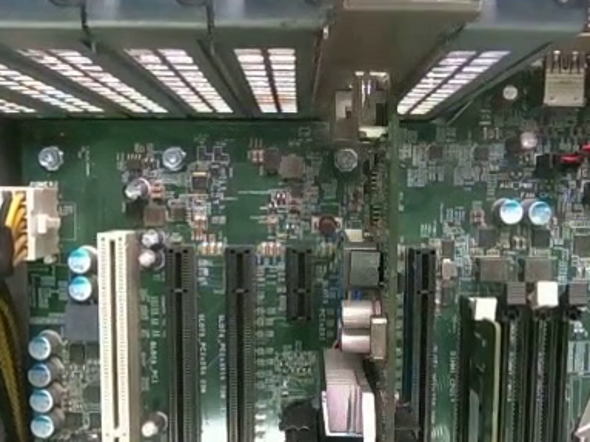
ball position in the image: Not in the image
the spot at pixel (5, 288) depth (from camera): 190 mm
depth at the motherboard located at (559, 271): 207 mm
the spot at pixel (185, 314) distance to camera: 207 mm
